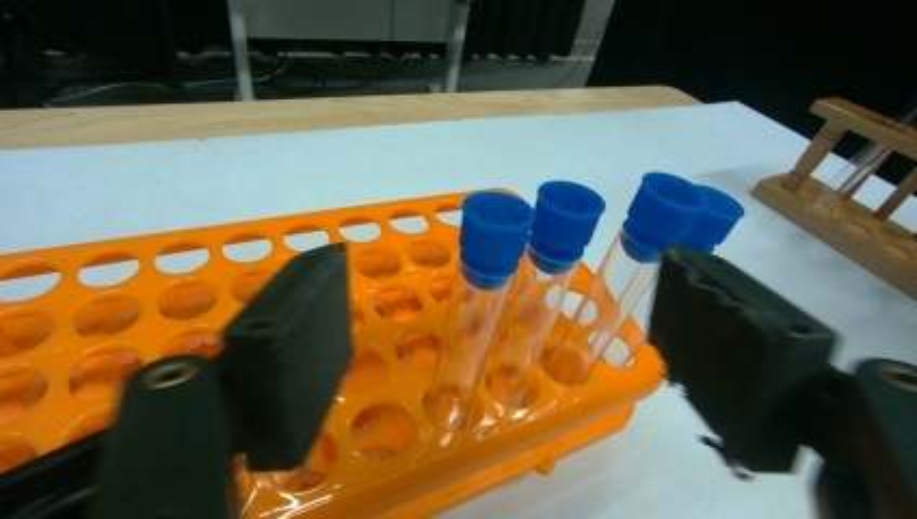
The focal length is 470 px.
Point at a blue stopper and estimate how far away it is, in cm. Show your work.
Location: (498, 215)
Opposite edges: (488, 289), (501, 193)
Size in the image = √((501 - 488)² + (289 - 193)²) = 97 px
Actual size ≈ 2.3 cm
Depth = focal length · actual size / size in the image = 470 · 2.3 / 97 = 11.1 cm
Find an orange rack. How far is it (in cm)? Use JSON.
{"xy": [115, 303], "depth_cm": 15.3}
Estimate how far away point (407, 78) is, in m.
1.988
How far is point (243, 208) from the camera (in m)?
0.269
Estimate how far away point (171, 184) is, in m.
0.274
